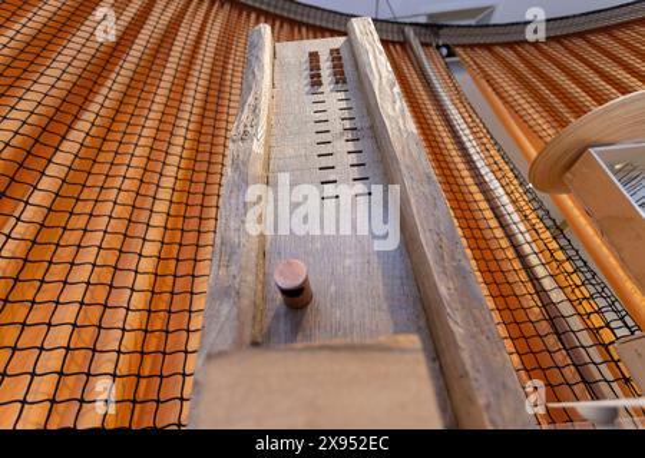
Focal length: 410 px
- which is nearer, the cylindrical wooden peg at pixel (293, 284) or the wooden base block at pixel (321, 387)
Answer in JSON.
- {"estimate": "wooden base block"}
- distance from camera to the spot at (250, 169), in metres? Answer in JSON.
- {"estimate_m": 0.657}
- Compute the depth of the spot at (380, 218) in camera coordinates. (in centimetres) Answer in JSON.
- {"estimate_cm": 65.1}
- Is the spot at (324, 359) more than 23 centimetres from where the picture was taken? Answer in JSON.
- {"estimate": true}
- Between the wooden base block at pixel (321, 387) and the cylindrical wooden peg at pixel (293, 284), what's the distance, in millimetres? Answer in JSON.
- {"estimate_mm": 139}
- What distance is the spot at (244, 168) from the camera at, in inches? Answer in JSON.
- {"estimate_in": 25.9}
